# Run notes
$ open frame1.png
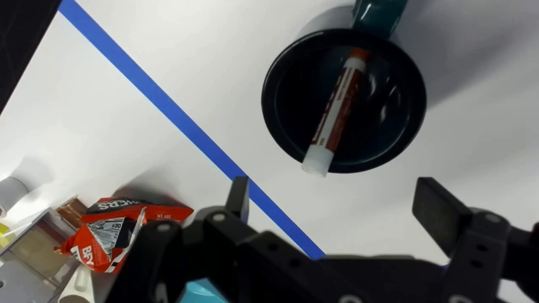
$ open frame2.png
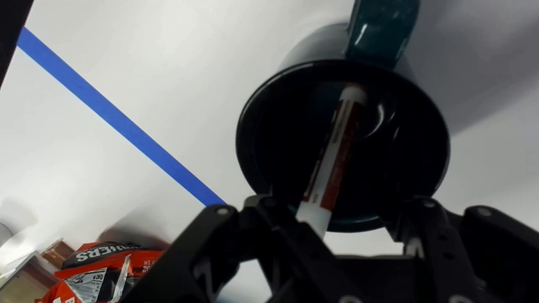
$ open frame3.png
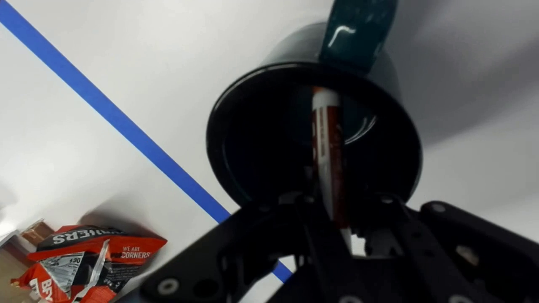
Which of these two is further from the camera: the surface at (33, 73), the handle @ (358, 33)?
the surface at (33, 73)

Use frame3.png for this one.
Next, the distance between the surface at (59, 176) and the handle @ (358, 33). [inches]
15.4 inches

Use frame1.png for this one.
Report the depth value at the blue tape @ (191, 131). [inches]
14.2 inches

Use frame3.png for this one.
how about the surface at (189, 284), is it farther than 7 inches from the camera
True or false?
false

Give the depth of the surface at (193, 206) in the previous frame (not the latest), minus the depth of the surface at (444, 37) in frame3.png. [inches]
6.0 inches

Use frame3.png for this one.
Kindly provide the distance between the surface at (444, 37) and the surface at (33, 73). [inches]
13.5 inches

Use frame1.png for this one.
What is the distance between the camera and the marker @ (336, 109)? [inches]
8.5 inches

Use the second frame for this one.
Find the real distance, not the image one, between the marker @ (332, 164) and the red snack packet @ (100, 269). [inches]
12.4 inches

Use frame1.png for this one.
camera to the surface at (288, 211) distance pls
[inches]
15.7 inches

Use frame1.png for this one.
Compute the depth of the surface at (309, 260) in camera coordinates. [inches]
3.4 inches

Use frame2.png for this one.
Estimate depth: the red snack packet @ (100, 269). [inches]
13.7 inches

